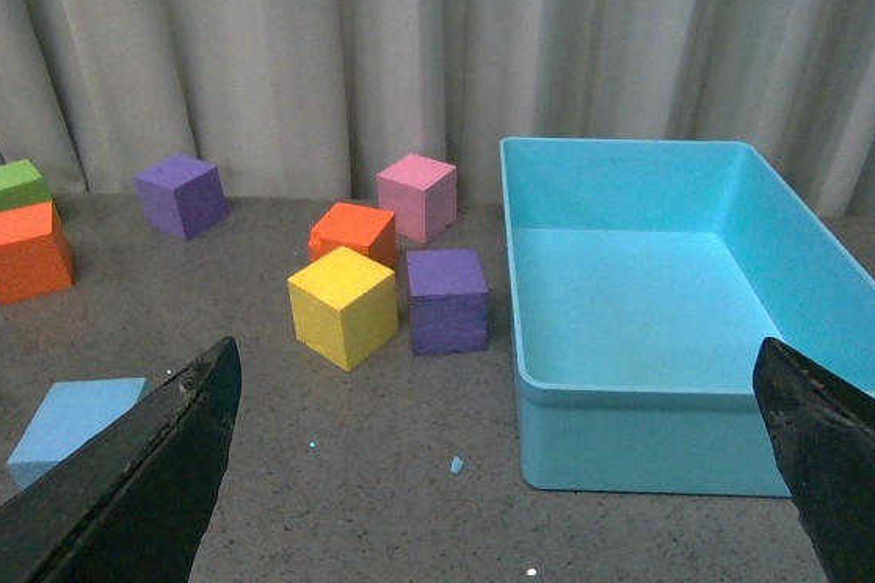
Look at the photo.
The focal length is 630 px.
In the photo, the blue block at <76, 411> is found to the left of the gripper.
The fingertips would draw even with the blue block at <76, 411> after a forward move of 7.2 inches.
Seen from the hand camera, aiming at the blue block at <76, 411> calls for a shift down.
